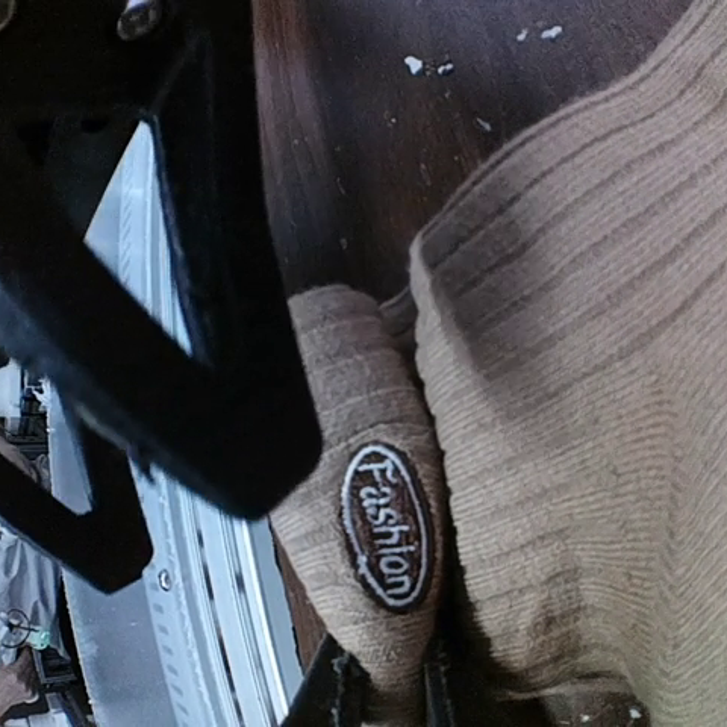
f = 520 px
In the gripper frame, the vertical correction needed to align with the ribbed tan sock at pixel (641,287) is 70 millimeters up.
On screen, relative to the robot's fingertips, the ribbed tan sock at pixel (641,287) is higher.
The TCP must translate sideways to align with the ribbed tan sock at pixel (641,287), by 35 millimeters right.
